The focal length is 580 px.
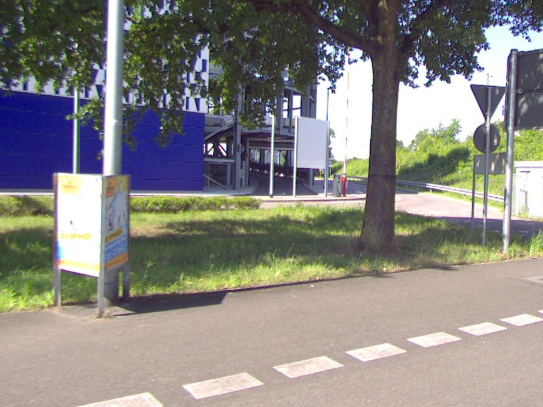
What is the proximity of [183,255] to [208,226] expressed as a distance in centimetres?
554

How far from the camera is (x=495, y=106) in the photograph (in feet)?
36.9

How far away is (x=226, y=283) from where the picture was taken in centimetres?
709

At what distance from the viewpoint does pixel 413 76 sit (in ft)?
55.2

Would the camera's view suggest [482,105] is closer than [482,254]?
No

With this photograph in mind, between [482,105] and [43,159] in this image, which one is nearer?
[482,105]

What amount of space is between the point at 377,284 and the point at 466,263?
2.40 meters

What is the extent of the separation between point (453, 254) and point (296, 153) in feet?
64.7

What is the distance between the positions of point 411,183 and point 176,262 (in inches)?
1750

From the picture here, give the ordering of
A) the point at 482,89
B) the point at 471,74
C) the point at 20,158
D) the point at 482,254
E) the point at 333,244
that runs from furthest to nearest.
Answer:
the point at 20,158, the point at 471,74, the point at 333,244, the point at 482,89, the point at 482,254

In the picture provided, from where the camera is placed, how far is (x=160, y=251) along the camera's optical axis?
1130 centimetres

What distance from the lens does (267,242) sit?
1301cm

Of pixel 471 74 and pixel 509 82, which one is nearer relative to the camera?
pixel 509 82

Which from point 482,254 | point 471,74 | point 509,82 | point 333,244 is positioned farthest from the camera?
point 471,74

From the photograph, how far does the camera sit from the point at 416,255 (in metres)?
10.3

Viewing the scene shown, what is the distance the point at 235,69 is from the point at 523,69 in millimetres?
8212

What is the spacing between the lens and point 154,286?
22.5ft

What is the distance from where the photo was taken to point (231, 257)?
428 inches

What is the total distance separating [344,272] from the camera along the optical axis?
27.0 feet

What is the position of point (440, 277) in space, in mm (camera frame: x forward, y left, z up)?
(7901, -2371, -995)

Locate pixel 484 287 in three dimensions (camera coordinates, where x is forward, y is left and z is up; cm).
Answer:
(738, -281, -107)

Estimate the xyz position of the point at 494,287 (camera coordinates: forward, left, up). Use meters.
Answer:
(7.33, -2.93, -1.07)

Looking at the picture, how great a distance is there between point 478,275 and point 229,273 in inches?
141
